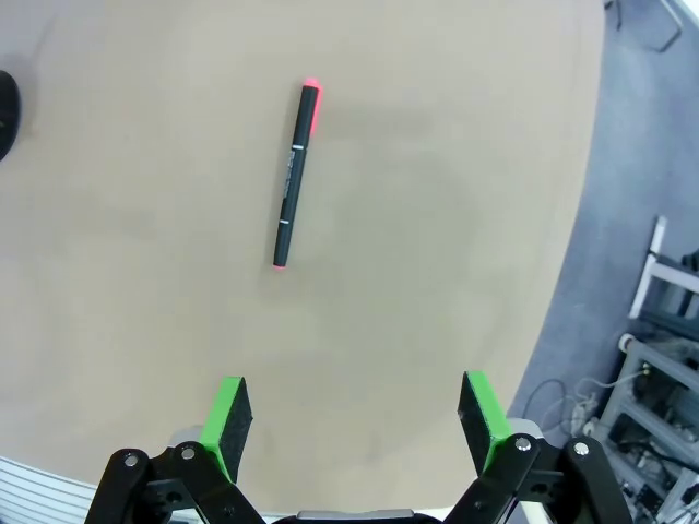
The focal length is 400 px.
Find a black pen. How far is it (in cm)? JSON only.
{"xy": [311, 92], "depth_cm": 24.6}
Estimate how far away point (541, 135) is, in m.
0.298
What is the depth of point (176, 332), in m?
0.284
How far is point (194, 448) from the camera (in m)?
0.097
